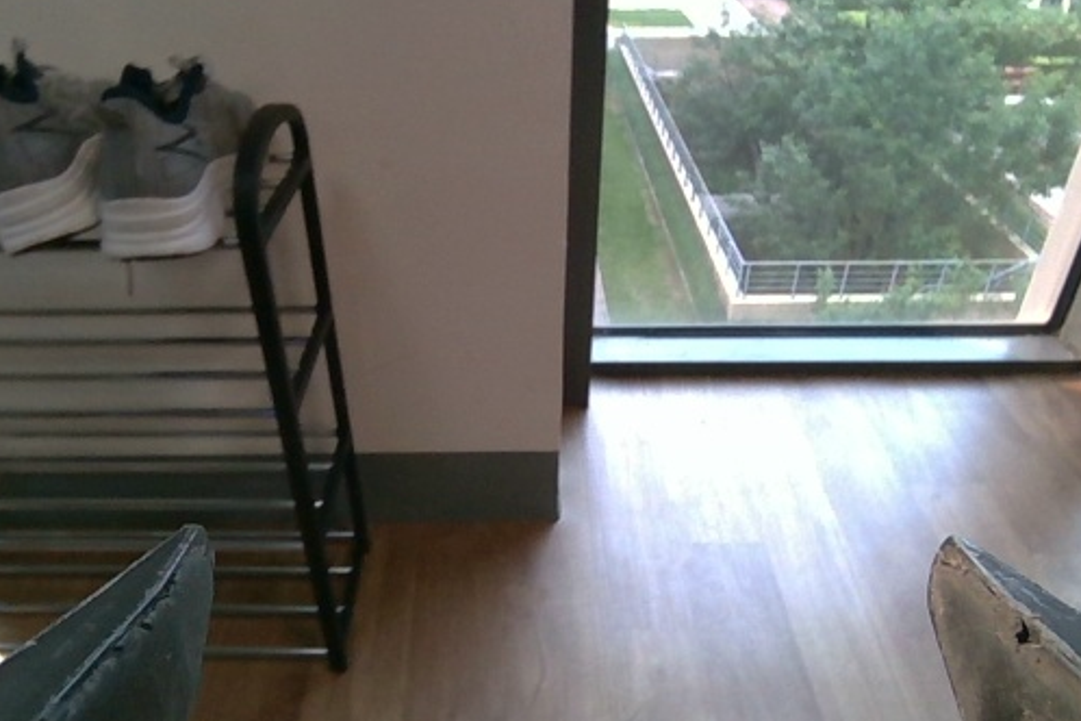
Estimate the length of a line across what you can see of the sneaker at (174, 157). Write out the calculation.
Real size ≈ 15.1 cm
Edge pixels: (171, 254), (178, 68)
Size in the image = √((178 - 171)² + (254 - 68)²) = 186 px
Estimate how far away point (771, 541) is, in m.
1.088
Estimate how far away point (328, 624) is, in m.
0.882
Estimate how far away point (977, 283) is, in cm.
138.8
